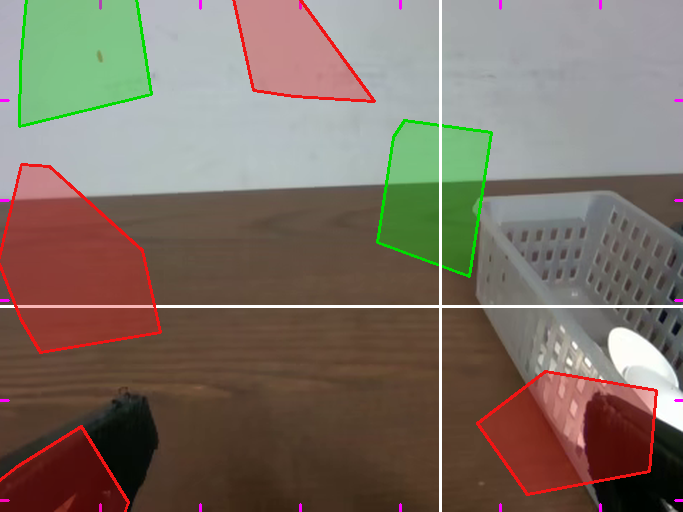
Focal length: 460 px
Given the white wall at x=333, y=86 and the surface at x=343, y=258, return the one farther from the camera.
white wall at x=333, y=86

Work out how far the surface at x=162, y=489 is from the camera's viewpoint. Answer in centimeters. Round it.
26

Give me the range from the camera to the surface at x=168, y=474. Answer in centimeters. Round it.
27

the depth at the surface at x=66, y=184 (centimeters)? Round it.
59

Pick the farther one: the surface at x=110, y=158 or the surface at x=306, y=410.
surface at x=110, y=158

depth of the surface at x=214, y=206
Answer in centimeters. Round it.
58

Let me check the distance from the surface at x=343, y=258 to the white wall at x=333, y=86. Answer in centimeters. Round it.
22

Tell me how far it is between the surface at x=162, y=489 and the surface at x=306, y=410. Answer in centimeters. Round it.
9

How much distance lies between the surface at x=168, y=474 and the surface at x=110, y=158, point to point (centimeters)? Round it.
43

